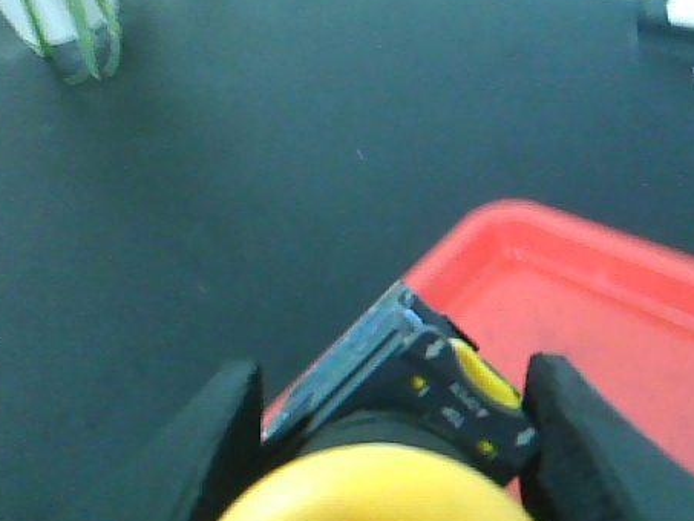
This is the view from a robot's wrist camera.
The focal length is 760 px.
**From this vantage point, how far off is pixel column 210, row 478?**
About 8.8 cm

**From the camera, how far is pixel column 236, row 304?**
About 58.8 cm

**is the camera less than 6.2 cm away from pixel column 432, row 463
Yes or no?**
No

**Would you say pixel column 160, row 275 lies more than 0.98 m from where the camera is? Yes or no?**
No

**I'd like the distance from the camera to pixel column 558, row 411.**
About 10.1 cm

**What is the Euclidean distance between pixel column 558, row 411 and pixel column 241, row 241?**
About 55.5 cm

